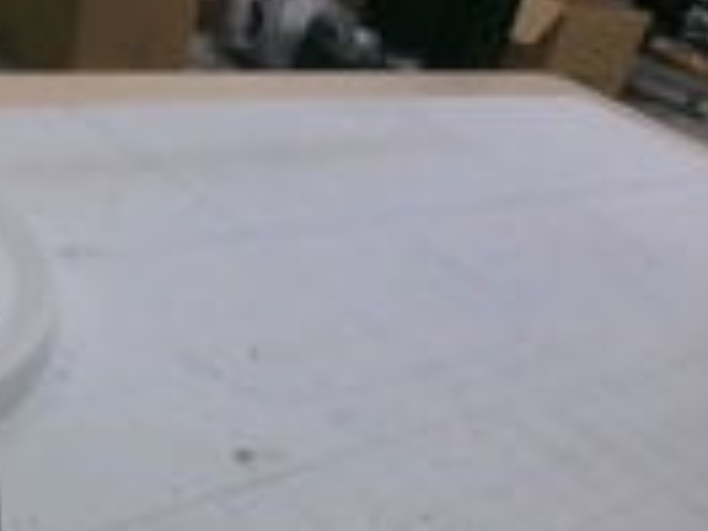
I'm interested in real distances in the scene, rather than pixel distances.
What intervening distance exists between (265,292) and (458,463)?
105mm

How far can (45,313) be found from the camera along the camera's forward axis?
0.341m

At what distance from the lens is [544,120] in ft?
2.362

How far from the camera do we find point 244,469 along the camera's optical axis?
0.310 m

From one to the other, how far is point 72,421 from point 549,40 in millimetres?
2521

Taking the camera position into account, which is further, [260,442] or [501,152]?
[501,152]

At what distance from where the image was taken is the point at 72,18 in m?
2.279

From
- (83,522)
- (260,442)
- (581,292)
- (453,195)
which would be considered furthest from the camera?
(453,195)

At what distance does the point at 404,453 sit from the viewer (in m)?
0.339

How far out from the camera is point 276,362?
1.208ft

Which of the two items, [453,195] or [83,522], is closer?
[83,522]

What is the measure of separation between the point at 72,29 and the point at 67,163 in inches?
75.54

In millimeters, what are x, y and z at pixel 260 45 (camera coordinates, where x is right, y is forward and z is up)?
(-215, 2663, 493)

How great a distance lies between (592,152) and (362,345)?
0.333 m

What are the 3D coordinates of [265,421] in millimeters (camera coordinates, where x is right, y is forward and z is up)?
(-26, 335, -45)

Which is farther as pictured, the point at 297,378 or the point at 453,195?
the point at 453,195

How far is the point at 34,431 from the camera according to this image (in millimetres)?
303

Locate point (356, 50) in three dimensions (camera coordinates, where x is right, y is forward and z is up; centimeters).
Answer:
(0.3, 264.3, 47.6)

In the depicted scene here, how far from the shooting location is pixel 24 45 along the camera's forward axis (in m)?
2.433

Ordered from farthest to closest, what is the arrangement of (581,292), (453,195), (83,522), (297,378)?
1. (453,195)
2. (581,292)
3. (297,378)
4. (83,522)

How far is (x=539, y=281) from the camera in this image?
0.483 metres

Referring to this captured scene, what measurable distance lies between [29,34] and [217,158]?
2.023 metres

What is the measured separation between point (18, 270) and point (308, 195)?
16.9 centimetres
